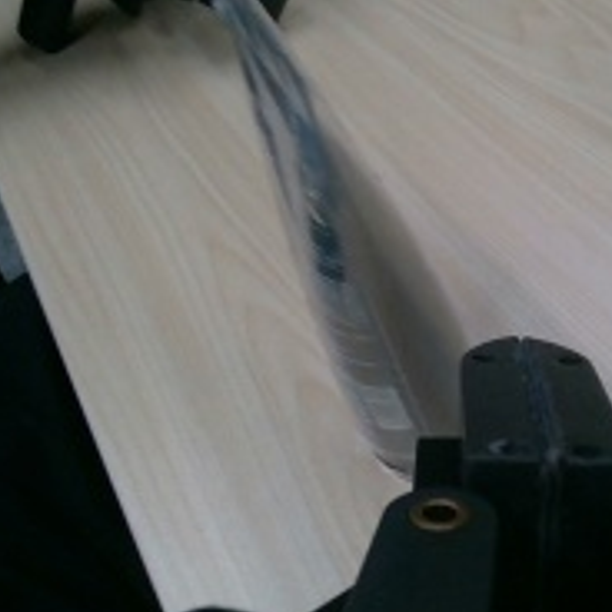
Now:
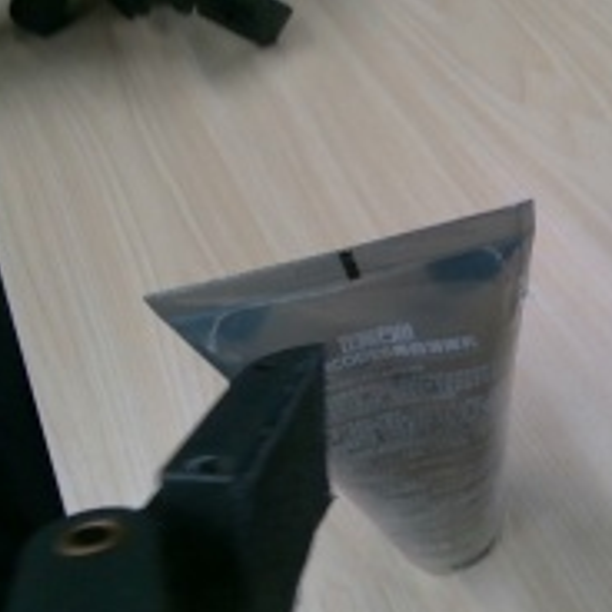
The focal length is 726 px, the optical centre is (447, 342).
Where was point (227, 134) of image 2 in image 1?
[237, 108]
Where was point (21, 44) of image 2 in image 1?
[30, 63]
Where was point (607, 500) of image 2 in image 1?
out of view
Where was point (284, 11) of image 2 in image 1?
out of view
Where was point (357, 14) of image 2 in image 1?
out of view
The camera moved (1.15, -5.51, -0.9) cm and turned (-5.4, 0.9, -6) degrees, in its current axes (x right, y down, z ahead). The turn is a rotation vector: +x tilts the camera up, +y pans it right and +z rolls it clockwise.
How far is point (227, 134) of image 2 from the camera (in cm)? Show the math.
Same point in image 1: (237, 108)
Lens distortion: small
With the camera's turn undone = (237, 108) rotated by (5.4, -0.9, 6) degrees = (247, 6)
Disparity in y = 6 - 134 = -128 px
Pixels from centre = 6 - 342 = -336 px
Depth = (focal length * move down - pixels from centre * move ahead) / disparity = (726 * (-5.51) - (-336) * (-0.9)) / (-128) = (-4000.26 - 302.4) / (-128) = -4302.66 / (-128) = 33.6 cm
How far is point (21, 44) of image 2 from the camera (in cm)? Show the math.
Same point in image 1: (30, 63)
Lens distortion: small
With the camera's turn undone = (30, 63) rotated by (5.4, -0.9, 6) degrees = (32, -68)
Disparity in y = -68 - 44 = -112 px
Pixels from centre = -68 - 342 = -410 px
Depth = (focal length * move down - pixels from centre * move ahead) / disparity = (726 * (-5.51) - (-410) * (-0.9)) / (-112) = (-4000.26 - 369) / (-112) = -4369.26 / (-112) = 39.0 cm
